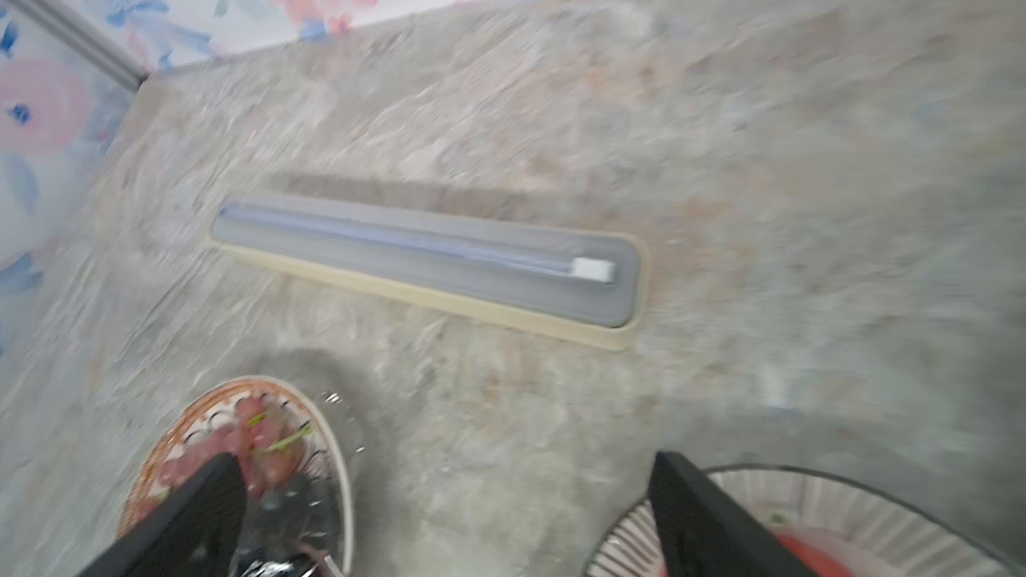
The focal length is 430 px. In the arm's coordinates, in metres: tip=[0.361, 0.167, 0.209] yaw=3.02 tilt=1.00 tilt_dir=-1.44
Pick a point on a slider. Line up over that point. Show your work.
Slider: pixel (594, 268)
Going straight down, the gripper lands at: (578, 476)
Error right in the image ≈ 0.029 m
Error up in the image ≈ 0.100 m
Image right, in the arm's axes = (cos(yaw), sin(yaw)) = (cos(3.02), sin(3.02)) = (-0.993, 0.121)
Image up, in the arm's axes = (-sin(yaw), cos(yaw)) = (-0.121, -0.993)
Move = error right × image right + error up × image up = 0.029 × (-0.993, 0.121) + 0.100 × (-0.121, -0.993) = (-0.041, -0.096) m
Goal = tip + move = (0.361, 0.167) + (-0.041, -0.096) = (0.320, 0.071) m
Distance to move = √((-0.041)² + (-0.096)²) = 0.104 m
Lined up before the move (within 0.02 m)? 0.104 ≥ 0.02, so no
